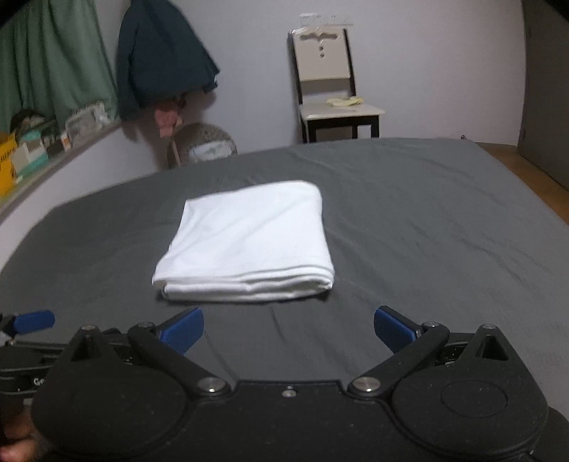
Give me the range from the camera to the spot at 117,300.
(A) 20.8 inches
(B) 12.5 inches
(B) 12.5 inches
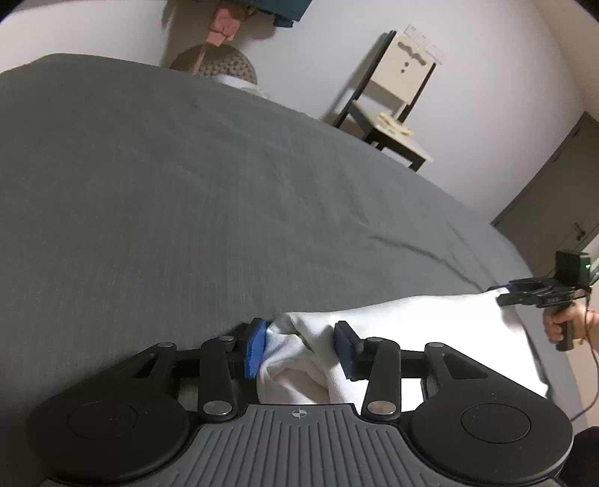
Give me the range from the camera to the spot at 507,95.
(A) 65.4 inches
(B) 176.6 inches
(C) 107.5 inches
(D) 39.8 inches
(A) 65.4 inches
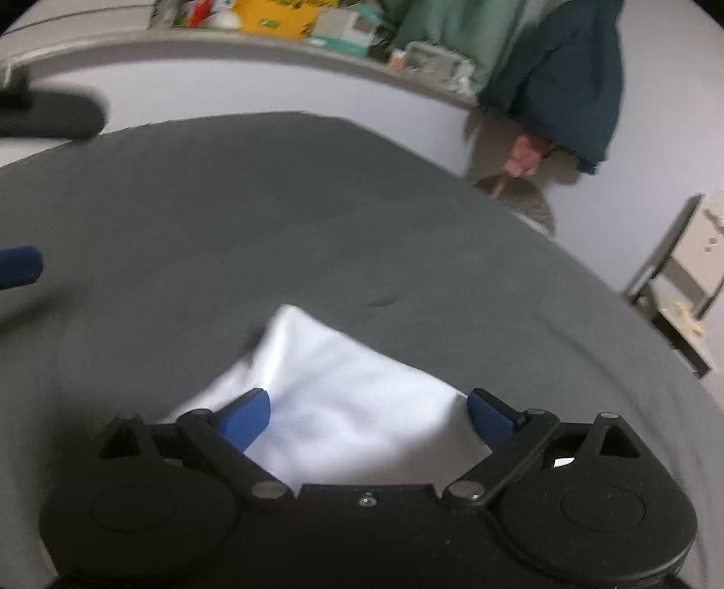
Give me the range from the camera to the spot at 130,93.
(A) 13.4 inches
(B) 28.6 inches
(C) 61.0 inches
(A) 13.4 inches
